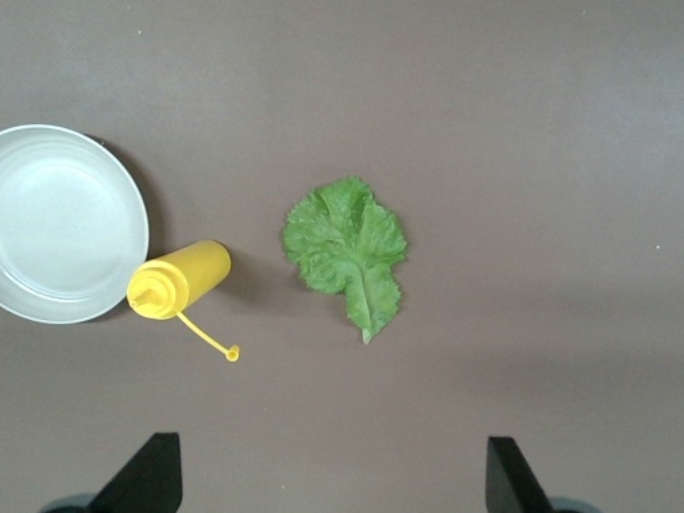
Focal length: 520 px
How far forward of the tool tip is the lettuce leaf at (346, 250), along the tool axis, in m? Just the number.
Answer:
0.369
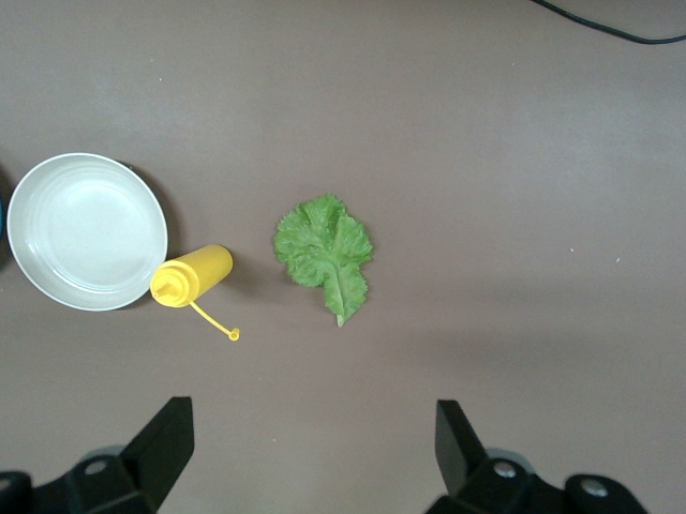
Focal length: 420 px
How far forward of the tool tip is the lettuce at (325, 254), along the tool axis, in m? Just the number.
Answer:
0.370
